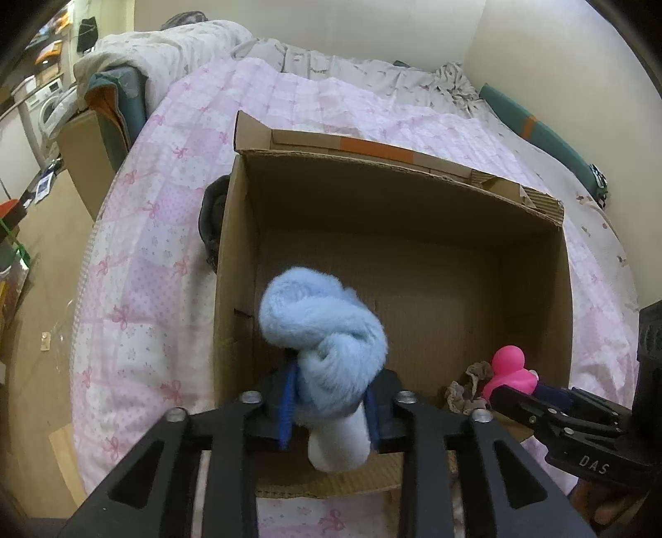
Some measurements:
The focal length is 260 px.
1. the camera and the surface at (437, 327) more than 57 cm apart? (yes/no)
no
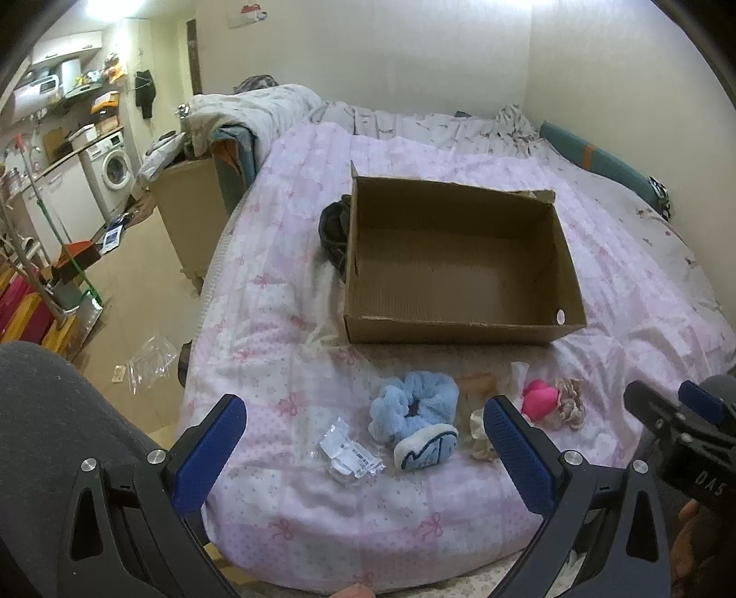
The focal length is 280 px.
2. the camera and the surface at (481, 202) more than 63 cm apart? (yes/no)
no
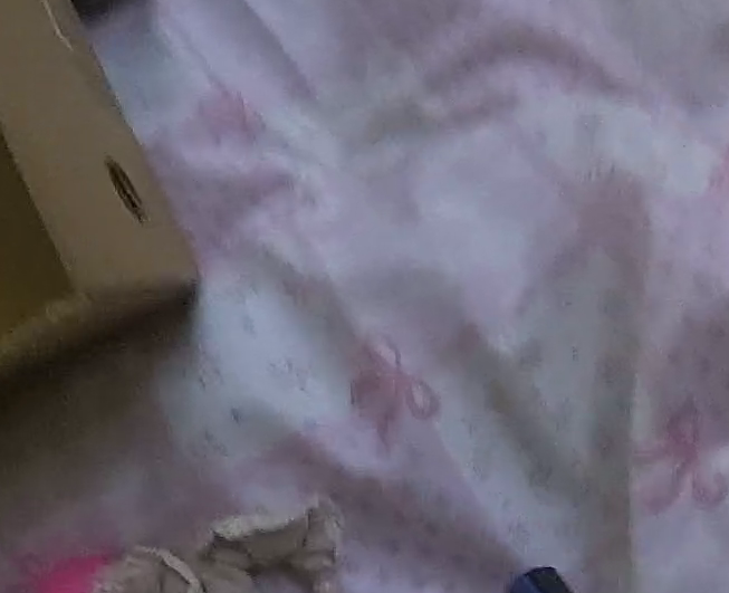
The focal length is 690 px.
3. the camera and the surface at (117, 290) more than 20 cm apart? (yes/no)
no
